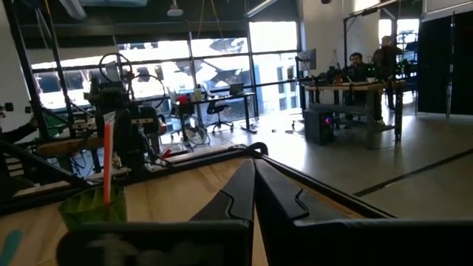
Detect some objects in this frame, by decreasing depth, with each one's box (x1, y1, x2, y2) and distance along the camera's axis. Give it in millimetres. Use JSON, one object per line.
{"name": "black office chair", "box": [207, 101, 234, 133], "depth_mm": 4630}
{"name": "laptop", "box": [230, 83, 244, 96], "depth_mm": 4577}
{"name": "black desk", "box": [179, 92, 257, 143], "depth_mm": 4564}
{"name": "computer monitor", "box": [298, 49, 316, 71], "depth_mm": 4255}
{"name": "black computer tower", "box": [303, 110, 335, 146], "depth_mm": 3506}
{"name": "wooden workbench", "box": [0, 157, 362, 266], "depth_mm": 586}
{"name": "green cup", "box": [59, 185, 127, 230], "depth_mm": 374}

